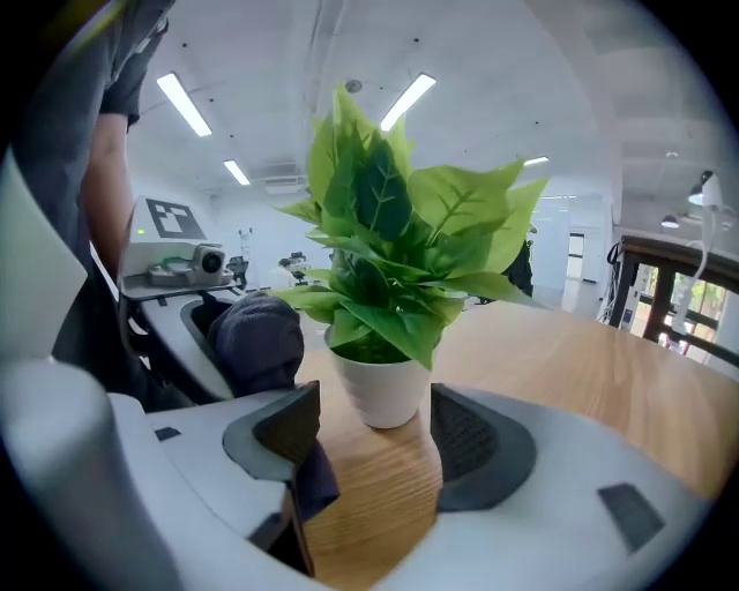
From the viewpoint of this shot, is the spot at pixel (479, 169) under 7m away? Yep
From this vantage point, how far off is the spot at pixel (226, 245)? I need it in m. A rough figure will do. Roughly 4.3m
I want to know how far the spot at pixel (226, 245) is from the spot at pixel (479, 169). I need it in m. A rough figure will do. Roughly 8.1m
